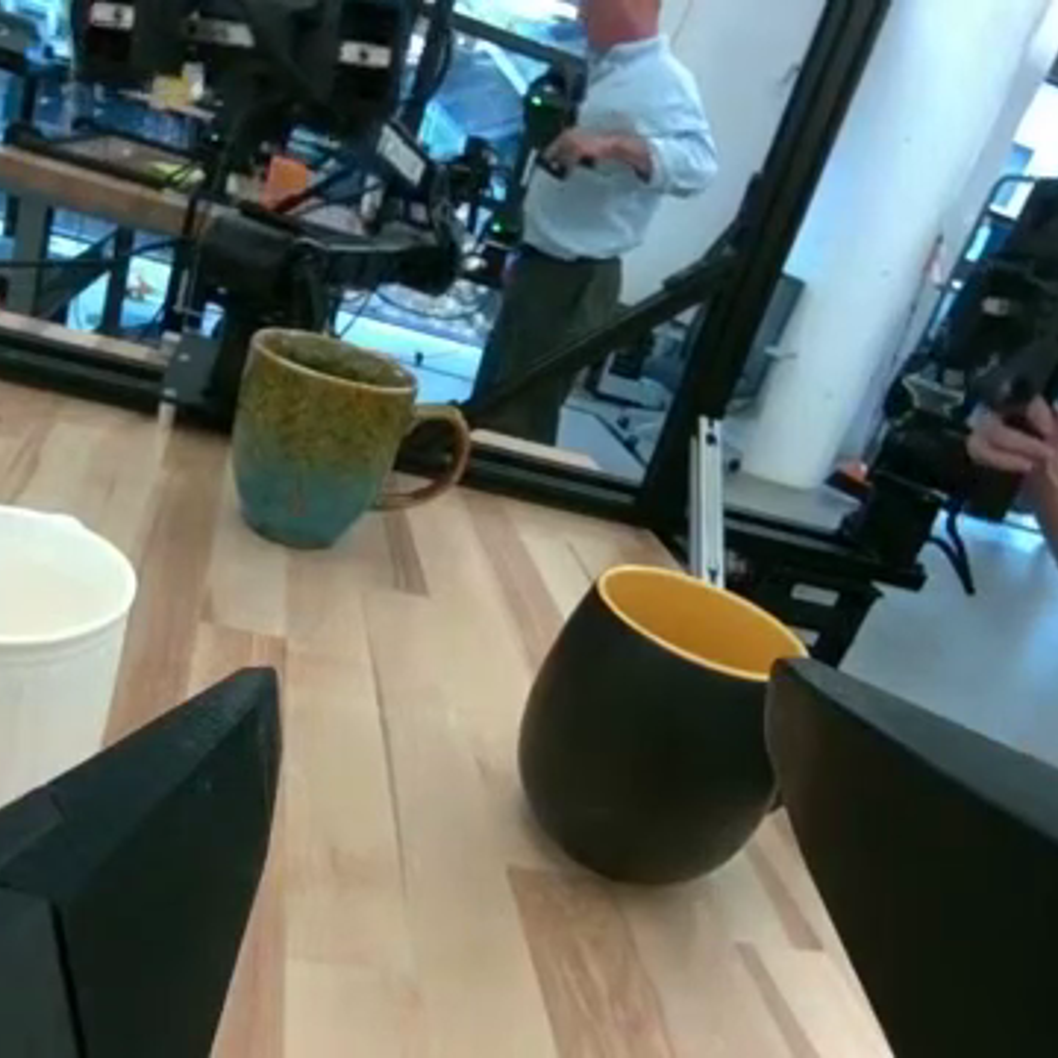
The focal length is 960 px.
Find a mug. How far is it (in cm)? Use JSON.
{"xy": [327, 412], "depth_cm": 54.7}
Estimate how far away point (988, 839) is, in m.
0.070
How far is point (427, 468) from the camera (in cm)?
79.2
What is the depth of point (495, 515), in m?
0.751
